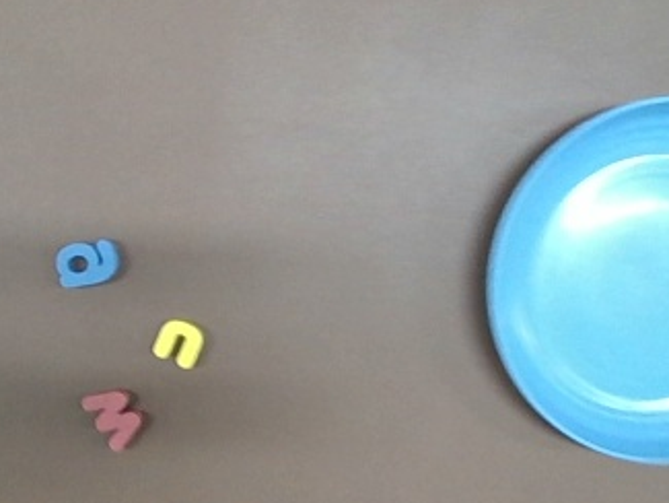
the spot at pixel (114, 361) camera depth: 445 mm
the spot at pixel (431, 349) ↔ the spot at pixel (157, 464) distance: 170 mm
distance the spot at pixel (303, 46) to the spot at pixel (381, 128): 61 mm
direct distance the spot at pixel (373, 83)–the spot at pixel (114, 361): 212 mm
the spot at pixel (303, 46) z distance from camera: 437 mm
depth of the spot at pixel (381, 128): 441 mm
